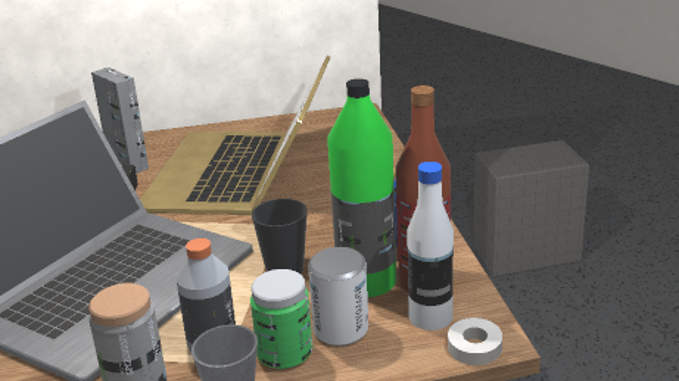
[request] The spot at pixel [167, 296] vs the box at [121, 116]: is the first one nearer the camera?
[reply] yes
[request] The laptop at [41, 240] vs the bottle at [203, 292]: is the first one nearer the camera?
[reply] no
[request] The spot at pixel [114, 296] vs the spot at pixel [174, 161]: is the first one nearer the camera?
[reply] yes
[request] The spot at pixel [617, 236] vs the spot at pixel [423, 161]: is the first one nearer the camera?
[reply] no
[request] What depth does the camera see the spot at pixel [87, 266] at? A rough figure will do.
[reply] about 1.3 m
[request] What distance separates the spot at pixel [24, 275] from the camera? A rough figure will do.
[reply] about 1.2 m
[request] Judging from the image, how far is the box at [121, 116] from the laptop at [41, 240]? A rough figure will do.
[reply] about 0.3 m
